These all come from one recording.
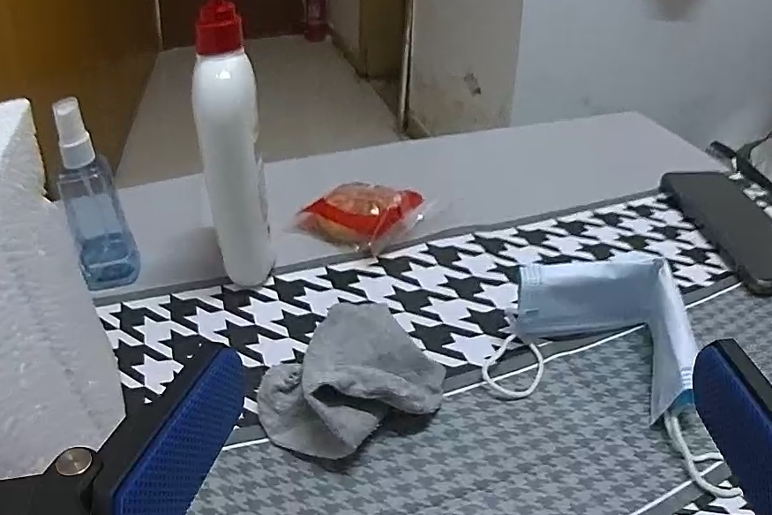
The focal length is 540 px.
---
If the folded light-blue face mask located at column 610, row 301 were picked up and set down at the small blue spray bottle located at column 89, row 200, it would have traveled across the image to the left.
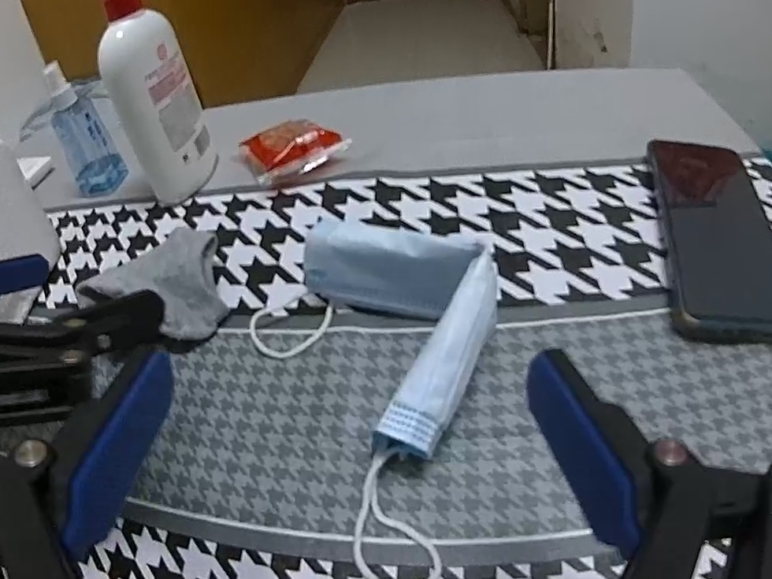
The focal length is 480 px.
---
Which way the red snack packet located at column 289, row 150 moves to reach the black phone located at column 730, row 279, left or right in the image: right.
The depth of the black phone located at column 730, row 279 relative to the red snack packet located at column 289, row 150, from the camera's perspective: closer.
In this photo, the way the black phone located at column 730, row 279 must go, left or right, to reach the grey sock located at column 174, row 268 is left.
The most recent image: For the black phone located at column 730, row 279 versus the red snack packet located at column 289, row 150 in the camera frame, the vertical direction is down.
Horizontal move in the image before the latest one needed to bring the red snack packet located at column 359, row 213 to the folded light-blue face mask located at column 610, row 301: right.
